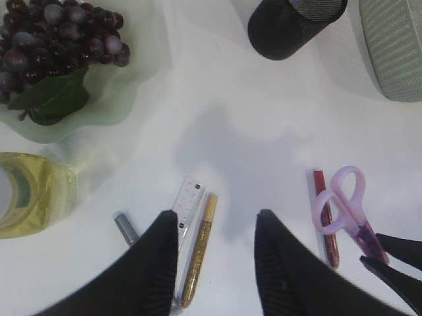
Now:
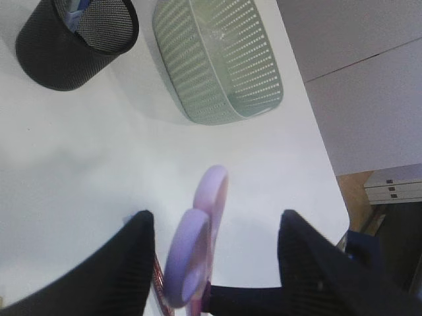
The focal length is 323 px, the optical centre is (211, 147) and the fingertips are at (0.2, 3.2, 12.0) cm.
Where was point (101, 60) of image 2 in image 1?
[312, 30]
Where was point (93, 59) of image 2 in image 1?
[306, 30]
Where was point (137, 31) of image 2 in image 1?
[346, 2]
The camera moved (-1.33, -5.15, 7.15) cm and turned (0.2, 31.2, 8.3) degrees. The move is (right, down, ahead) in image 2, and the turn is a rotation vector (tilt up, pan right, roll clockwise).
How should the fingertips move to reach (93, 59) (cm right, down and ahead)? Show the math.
In image 1: (306, 30)
Lens distortion: small
Without the rotation = (306, 30) rotated by (-0.2, -31.2, -8.3) degrees = (108, 31)
Shift in y = 31 - 59 = -28 px
Pixels from centre = 31 - 147 = -116 px
Depth = (focal length * move down - pixels from centre * move ahead) / shift = (323 * (-5.15) - (-116) * 7.15) / (-28) = (-1663.45 - (-829.4)) / (-28) = -834.05 / (-28) = 29.8 cm
Right of the camera ≈ -10.7 cm
Down from the camera ≈ -8.0 cm
From the fingertips = (right, down, depth) - fingertips = (-10.7, -8.0, 29.8) - (0.2, 3.2, 12.0) = (-10.9, -11.2, 17.8) cm
Is that point where the fingertips would close? no
